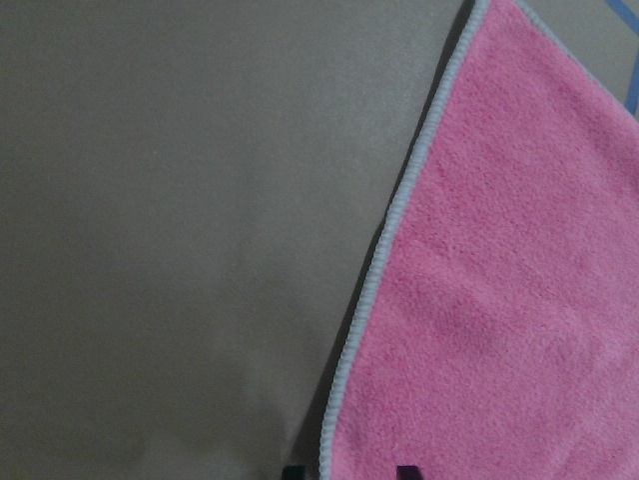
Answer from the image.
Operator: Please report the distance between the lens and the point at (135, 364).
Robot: Close to 0.147 m.
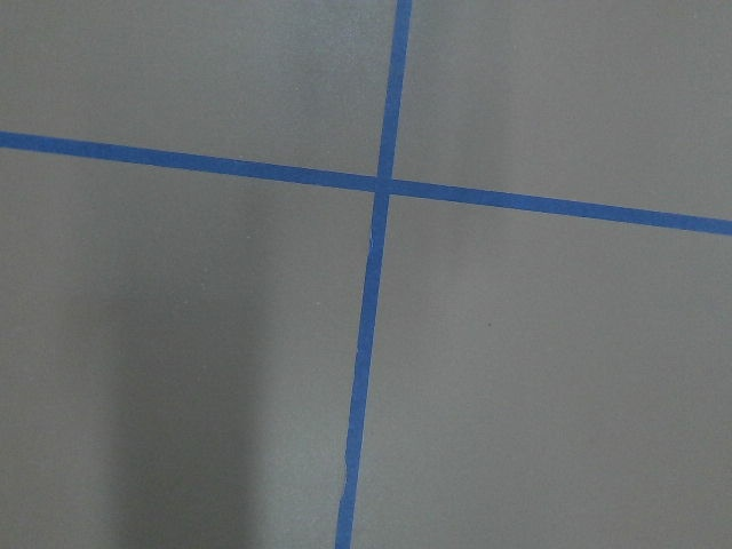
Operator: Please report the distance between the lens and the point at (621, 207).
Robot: Close to 0.365 m.
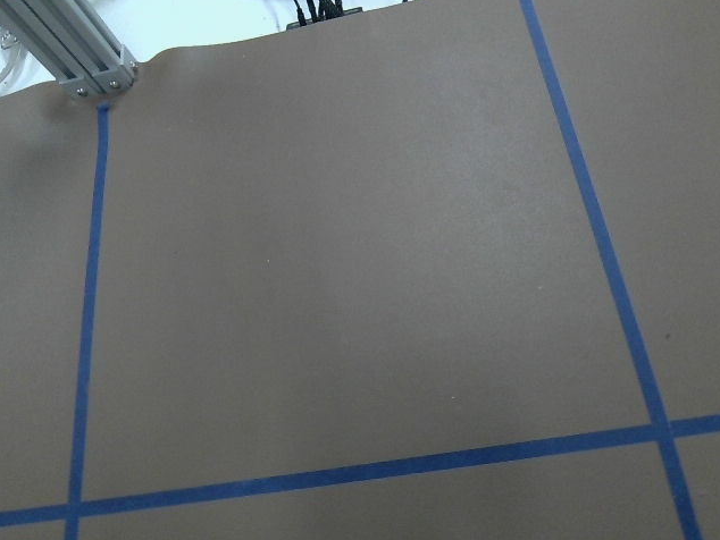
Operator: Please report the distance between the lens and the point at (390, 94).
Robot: Close to 0.454 m.
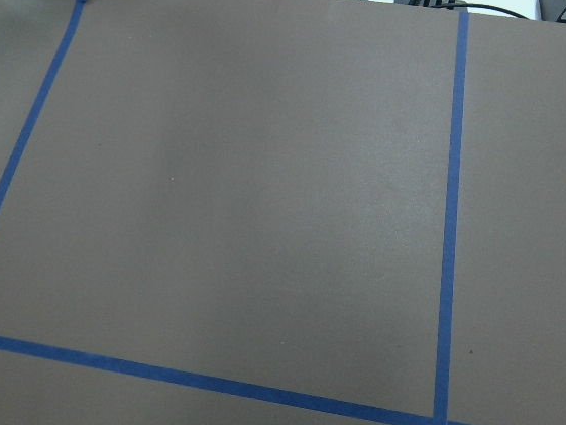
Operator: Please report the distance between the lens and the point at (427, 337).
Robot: Close to 0.366 m.
